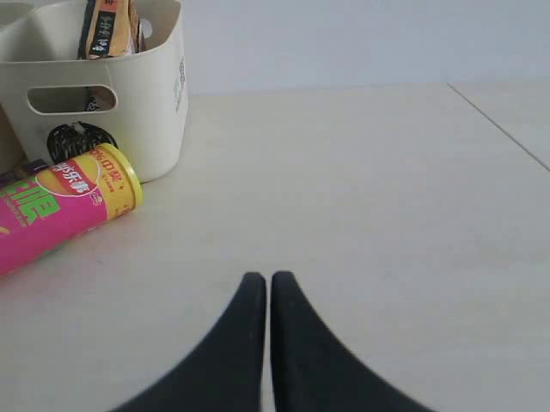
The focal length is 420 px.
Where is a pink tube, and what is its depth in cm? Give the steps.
Position in the image: (60, 207)
Edges: (41, 171), (74, 236)
Size in pixels = √((74 − 41)² + (236 − 171)²) = 73 px
Real size ≈ 6.2 cm
Distance from the camera = focal length × real size ÷ size in pixels = 420 × 6.2 ÷ 73 = 35.7 cm
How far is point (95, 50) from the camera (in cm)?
38.4
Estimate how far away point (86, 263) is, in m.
0.371
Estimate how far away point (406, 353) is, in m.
0.295
